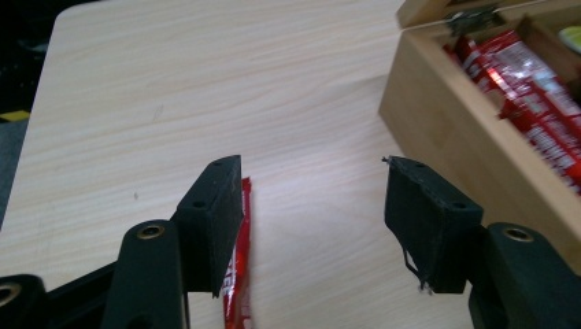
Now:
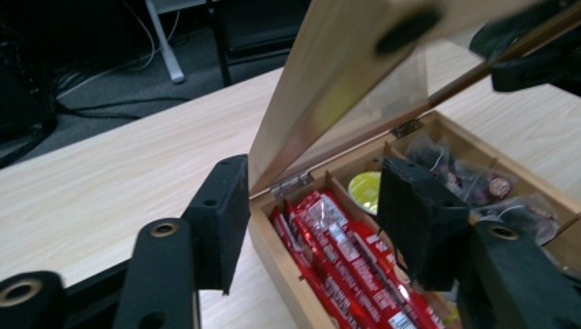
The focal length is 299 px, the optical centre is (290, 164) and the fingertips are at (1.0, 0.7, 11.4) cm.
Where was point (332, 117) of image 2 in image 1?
out of view
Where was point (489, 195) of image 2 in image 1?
out of view
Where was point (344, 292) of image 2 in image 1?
[562, 149]
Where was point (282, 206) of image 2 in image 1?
[455, 45]
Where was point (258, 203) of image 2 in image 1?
[427, 33]
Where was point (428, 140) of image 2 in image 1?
out of view
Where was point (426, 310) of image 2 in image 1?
out of view
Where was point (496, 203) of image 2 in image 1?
out of view
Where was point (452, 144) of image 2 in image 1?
out of view
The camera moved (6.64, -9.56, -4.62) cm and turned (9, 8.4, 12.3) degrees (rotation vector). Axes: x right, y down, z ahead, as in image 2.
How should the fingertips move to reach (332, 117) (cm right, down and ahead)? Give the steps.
In image 1: out of view, so can't triangulate
Depth ≈ 10.6 cm
Right of the camera = (x - centre x) · depth / focal length = (332 - 290) · 10.6 / 299 = 1.5 cm
Down from the camera = (y - centre y) · depth / focal length = (117 - 164) · 10.6 / 299 = -1.7 cm
From the fingertips = (right, down, depth) - fingertips = (1.5, -1.7, 10.6) - (1.0, 0.7, 11.4) = (0.5, -2.4, -0.8) cm
If I closed now, would that point be between the fingertips? no
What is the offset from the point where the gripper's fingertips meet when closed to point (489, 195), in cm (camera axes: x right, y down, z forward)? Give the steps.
In image 1: out of view, so can't triangulate
Depth ≈ 26.0 cm
Right of the camera ≈ 17.5 cm
Down from the camera ≈ 2.7 cm
From the fingertips = (right, down, depth) - fingertips = (17.5, 2.7, 26.0) - (1.0, 0.7, 11.4) = (16.5, 2.0, 14.6) cm
If I closed now, would that point be between the fingertips? no
